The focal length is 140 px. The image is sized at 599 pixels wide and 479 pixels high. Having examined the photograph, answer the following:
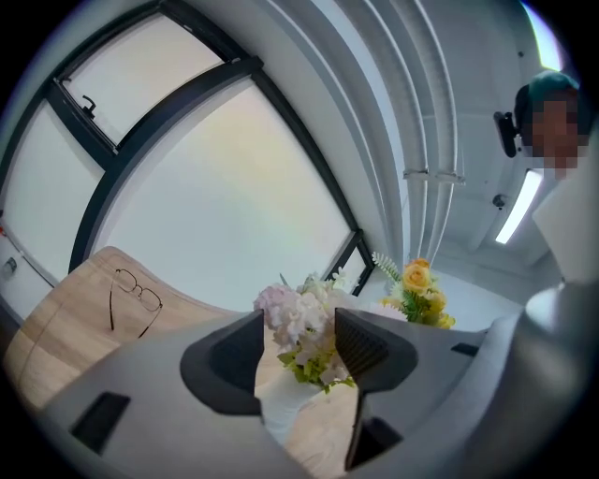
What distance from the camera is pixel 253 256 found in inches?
34.65

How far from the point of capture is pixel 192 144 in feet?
1.678

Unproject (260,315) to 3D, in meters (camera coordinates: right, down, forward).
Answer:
(-0.027, 0.051, 0.087)

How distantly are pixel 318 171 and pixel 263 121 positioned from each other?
53.5 cm

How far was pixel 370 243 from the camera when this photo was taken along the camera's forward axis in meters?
1.647

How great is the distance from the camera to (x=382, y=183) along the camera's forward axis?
1041 mm

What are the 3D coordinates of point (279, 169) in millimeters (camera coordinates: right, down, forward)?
(-130, -450, 839)

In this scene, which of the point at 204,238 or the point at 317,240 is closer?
the point at 204,238

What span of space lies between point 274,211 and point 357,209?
0.788 m

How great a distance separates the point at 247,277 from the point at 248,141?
0.833 meters

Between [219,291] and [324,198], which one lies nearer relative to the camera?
[219,291]

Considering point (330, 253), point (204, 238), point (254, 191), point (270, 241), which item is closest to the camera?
point (204, 238)

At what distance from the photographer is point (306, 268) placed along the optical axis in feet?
4.044

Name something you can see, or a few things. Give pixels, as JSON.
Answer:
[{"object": "vase", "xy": [284, 413]}]

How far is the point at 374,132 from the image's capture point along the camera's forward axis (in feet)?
2.430

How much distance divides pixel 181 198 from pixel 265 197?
1.525 feet

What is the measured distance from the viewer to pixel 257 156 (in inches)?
28.87

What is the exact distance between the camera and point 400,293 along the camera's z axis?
0.169 meters
